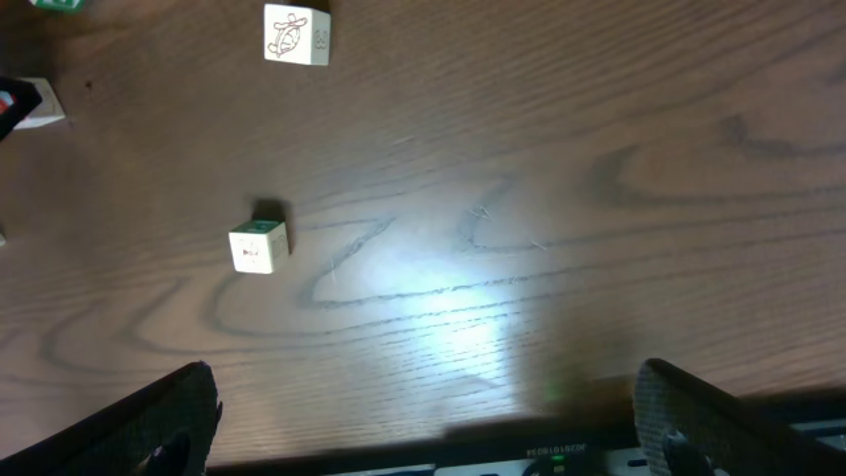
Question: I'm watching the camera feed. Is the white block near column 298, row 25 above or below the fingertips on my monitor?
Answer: Above

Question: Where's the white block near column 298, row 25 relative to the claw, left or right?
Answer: Left

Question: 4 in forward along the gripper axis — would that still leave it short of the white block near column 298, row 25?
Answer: Yes

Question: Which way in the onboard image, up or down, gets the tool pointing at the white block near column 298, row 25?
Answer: Up

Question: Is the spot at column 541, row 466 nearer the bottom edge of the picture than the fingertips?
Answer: Yes

